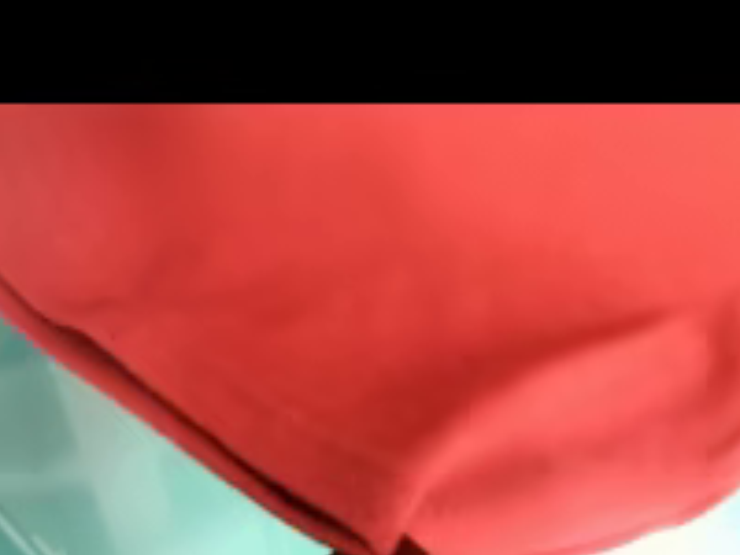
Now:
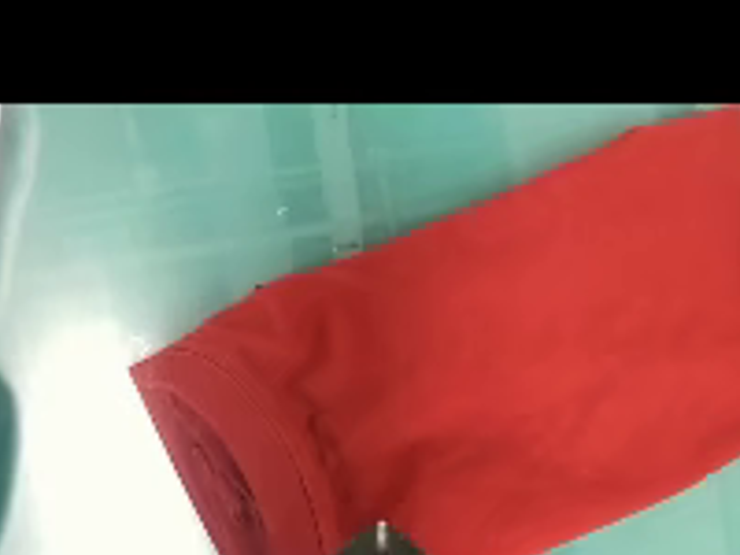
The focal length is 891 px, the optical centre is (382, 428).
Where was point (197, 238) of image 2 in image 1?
out of view
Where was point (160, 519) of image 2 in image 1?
out of view
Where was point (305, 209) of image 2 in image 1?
out of view
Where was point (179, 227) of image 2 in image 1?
out of view
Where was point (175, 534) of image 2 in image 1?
out of view
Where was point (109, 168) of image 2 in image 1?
out of view
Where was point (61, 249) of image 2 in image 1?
out of view
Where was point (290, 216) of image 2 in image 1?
out of view
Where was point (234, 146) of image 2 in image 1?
out of view
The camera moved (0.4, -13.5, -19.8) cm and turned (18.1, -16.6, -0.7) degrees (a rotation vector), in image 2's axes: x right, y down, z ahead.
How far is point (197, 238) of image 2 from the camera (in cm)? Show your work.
Same point in image 1: out of view, so can't triangulate
Depth ≈ 43.9 cm
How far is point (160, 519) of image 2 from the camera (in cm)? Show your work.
Same point in image 1: out of view, so can't triangulate
Depth ≈ 44.2 cm
